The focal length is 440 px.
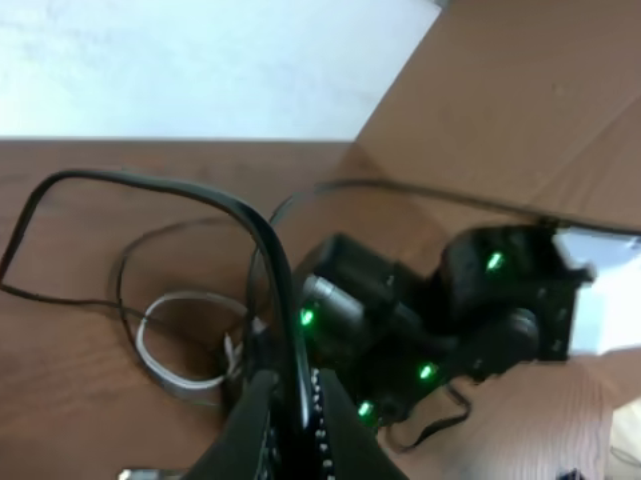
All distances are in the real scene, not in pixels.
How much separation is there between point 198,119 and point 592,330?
616mm

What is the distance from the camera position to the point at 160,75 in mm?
579

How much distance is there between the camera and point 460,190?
1.00 metres

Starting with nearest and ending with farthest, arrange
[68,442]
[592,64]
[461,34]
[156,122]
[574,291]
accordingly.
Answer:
[574,291] → [68,442] → [156,122] → [592,64] → [461,34]

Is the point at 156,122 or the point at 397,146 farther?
the point at 397,146

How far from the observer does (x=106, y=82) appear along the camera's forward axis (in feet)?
1.73

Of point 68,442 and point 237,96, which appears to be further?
point 237,96

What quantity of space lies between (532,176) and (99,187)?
0.81m

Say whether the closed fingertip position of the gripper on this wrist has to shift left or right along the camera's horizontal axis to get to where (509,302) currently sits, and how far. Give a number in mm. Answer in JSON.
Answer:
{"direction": "right", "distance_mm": 107}

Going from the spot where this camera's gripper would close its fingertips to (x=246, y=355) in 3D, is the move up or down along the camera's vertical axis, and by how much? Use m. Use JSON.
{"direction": "down", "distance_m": 0.062}

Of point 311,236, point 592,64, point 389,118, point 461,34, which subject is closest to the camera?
point 311,236

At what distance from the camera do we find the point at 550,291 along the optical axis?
23.3cm

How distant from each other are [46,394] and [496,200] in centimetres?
89.2

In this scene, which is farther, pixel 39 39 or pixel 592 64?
pixel 592 64

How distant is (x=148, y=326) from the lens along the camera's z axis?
0.42 metres

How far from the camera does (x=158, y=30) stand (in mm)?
528

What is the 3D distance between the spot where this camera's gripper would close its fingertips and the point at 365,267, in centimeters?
17.9

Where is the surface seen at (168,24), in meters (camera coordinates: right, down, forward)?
(-0.191, -0.271, 0.534)

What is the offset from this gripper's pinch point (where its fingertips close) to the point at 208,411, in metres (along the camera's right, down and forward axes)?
(-0.098, 0.126, 0.304)

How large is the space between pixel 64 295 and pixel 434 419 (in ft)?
1.50

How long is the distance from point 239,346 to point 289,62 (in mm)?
502

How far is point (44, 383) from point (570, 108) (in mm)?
943

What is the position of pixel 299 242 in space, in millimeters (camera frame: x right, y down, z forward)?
(-34, 3, 679)

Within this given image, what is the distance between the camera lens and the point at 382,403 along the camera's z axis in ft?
0.97

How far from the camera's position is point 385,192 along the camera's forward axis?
101.1 cm

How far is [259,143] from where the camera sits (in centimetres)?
83.7

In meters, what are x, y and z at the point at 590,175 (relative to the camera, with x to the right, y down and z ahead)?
(0.514, -0.123, 0.852)
